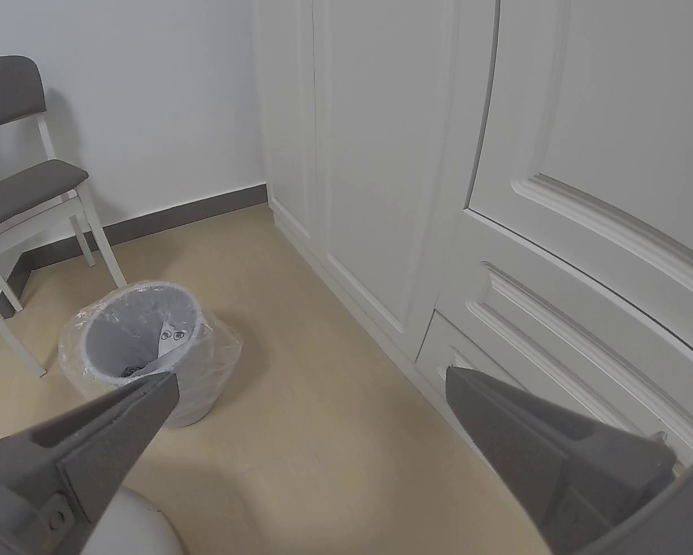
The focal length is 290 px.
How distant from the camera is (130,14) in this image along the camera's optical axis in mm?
542

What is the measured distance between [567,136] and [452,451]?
572 mm

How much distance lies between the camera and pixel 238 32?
2.569 ft

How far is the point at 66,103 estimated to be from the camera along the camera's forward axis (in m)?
0.584

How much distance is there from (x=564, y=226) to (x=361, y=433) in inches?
20.10

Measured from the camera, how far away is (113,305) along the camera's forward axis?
46.0 centimetres

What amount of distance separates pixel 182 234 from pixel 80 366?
0.807 meters

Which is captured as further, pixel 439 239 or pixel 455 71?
pixel 439 239

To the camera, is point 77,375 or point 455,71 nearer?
point 455,71

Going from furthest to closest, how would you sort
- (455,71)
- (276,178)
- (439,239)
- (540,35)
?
(276,178) > (439,239) > (455,71) > (540,35)

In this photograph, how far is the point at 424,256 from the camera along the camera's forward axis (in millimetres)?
465

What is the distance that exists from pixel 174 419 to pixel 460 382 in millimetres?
588

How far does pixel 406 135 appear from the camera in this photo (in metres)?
0.396

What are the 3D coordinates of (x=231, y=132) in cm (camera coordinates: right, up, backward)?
(-45.1, 56.6, -100.0)

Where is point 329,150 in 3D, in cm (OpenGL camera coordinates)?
(-3.3, 26.8, -58.0)

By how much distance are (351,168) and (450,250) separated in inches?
10.23

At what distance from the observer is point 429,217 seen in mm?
423

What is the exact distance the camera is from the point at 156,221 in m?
1.027

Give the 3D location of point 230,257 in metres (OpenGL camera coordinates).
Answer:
(-0.406, 0.065, -0.972)

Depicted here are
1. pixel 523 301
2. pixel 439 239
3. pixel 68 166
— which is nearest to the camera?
pixel 523 301

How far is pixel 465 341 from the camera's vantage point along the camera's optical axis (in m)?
0.447

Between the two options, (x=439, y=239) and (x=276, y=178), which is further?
(x=276, y=178)

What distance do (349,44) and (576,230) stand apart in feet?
1.432
